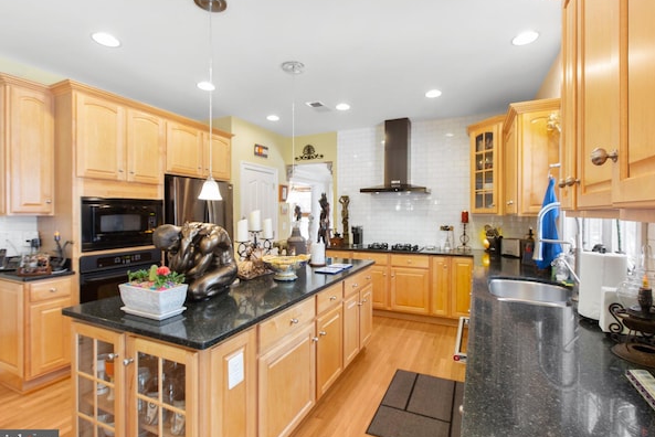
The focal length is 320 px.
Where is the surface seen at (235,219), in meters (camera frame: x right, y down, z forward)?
(-1.24, 0.01, 4.34)

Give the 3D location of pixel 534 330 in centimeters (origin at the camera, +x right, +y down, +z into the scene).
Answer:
(88, 48, 132)

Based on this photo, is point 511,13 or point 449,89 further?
point 449,89

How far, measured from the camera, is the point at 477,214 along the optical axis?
403cm

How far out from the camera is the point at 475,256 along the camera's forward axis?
3.59 meters

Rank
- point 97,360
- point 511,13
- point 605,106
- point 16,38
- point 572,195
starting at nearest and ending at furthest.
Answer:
point 605,106, point 572,195, point 97,360, point 511,13, point 16,38

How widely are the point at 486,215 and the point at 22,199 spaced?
477cm

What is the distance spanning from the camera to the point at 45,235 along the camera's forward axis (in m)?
2.91

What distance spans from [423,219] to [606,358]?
3.48 m

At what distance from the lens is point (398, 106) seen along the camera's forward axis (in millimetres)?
3837

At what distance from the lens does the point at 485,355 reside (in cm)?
109

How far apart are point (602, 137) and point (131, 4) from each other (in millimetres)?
2541

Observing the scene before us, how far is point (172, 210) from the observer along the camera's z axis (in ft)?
11.4

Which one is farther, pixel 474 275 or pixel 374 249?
pixel 374 249

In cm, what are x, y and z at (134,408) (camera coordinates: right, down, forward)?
(-83, 83, 139)

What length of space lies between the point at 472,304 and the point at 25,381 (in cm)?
328

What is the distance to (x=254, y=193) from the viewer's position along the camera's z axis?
470cm

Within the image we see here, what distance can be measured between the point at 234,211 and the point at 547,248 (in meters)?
3.55

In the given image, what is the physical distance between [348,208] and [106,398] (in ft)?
12.6

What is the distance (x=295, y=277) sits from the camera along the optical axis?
2200 mm

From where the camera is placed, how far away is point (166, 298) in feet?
4.64

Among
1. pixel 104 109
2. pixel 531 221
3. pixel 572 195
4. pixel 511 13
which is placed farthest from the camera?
pixel 531 221

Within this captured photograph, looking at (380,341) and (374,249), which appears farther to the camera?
(374,249)
